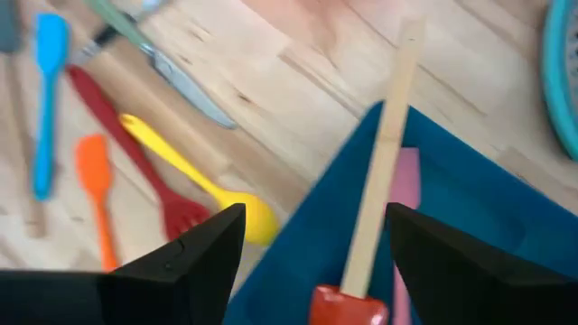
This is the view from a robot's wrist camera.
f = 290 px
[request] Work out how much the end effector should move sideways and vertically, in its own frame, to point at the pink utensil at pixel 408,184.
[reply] Right by 97 millimeters and down by 54 millimeters.
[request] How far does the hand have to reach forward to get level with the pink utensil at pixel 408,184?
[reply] About 144 millimeters.
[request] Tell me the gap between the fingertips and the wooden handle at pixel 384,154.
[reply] About 118 millimeters.
